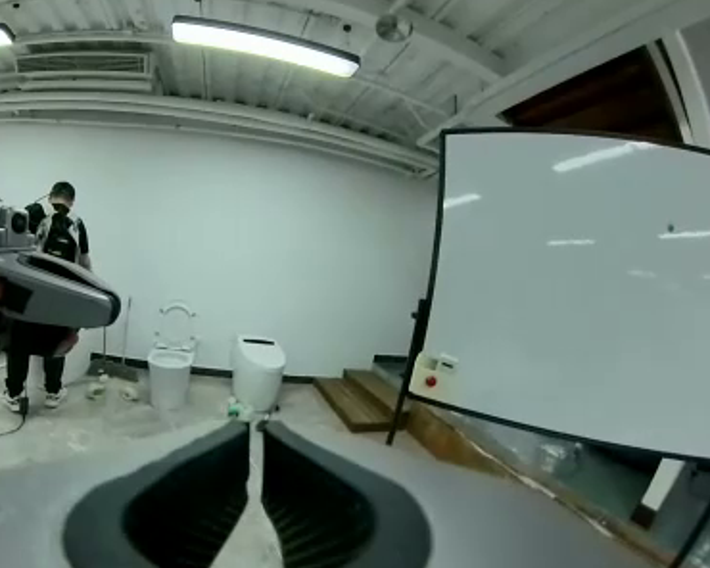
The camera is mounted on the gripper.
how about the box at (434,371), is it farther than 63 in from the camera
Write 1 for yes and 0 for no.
0

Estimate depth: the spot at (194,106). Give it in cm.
Its depth is about 197.6 cm.

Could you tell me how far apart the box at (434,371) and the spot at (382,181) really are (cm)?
About 285.6 cm apart.

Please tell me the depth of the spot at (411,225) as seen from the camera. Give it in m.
Roughly 3.538 m from the viewpoint.

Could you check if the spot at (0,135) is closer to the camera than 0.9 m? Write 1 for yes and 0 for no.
0

